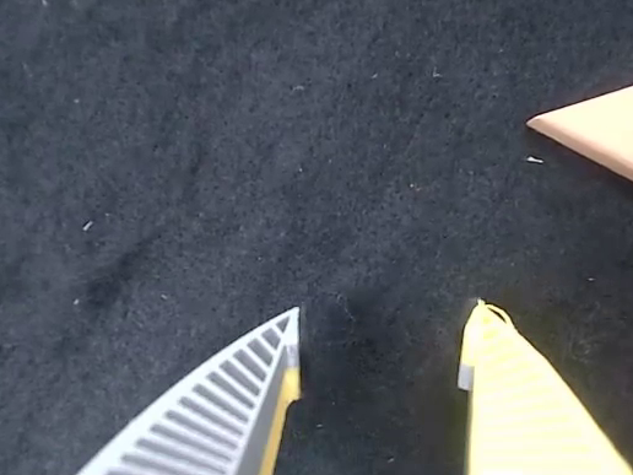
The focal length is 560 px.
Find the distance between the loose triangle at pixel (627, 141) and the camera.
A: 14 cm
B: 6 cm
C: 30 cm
A
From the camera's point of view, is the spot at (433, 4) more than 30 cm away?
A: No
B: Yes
A
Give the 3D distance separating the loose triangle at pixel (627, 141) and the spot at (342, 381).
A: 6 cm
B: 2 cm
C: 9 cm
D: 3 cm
C
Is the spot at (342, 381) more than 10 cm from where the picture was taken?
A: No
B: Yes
B
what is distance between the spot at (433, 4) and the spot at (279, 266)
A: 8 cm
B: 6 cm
A
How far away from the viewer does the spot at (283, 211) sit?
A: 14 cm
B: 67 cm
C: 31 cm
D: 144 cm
A
